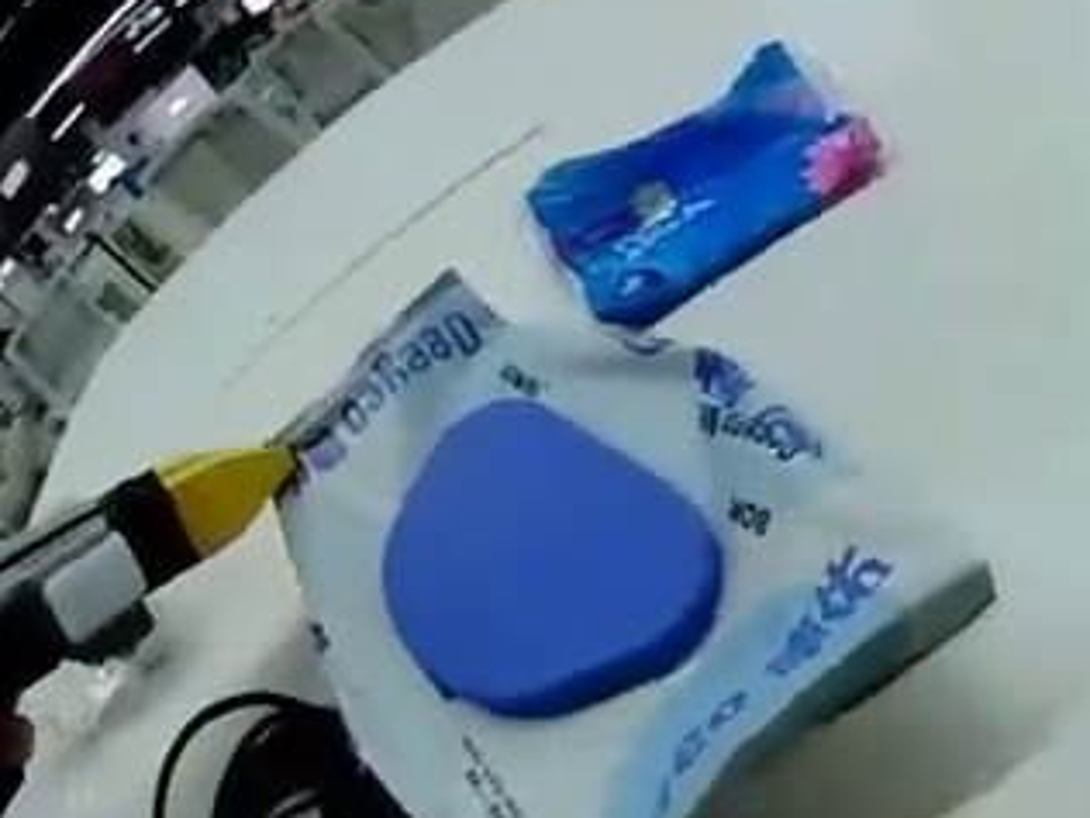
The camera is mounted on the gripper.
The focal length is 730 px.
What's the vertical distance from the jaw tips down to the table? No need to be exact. The drop is 3 cm.
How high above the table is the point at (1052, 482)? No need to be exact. Its height is 0 cm.
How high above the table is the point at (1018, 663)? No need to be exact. Its height is 0 cm.
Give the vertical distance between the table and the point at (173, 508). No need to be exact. Its height is 8 cm.
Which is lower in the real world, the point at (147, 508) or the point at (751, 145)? The point at (751, 145) is lower.
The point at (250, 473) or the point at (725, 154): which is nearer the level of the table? The point at (725, 154) is lower.
